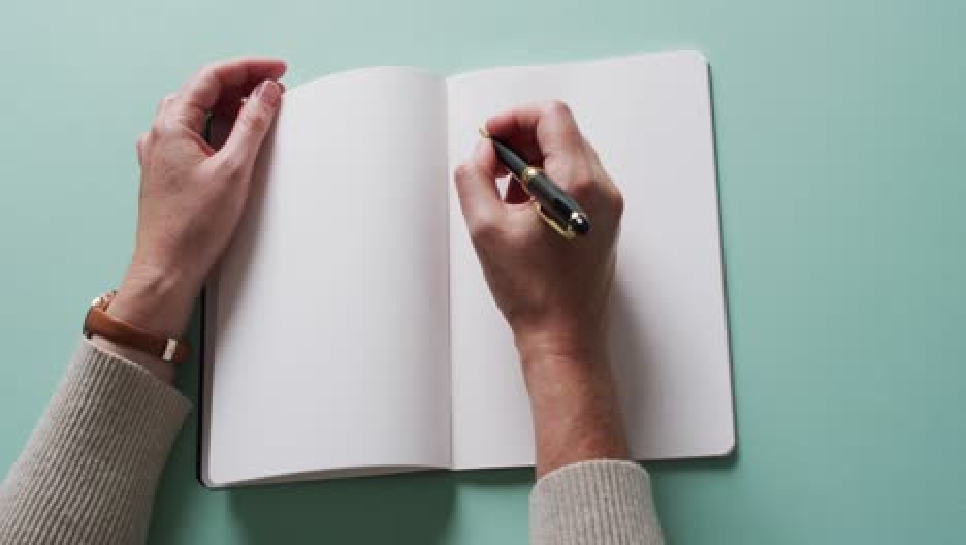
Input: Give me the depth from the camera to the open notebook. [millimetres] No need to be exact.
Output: 716 mm.
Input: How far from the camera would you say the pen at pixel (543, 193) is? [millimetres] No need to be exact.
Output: 648 mm.
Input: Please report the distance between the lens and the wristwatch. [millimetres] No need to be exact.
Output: 727 mm.
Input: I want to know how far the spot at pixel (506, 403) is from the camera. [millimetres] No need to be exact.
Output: 715 mm.
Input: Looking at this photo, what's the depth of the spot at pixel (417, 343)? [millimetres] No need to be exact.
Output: 711 mm.
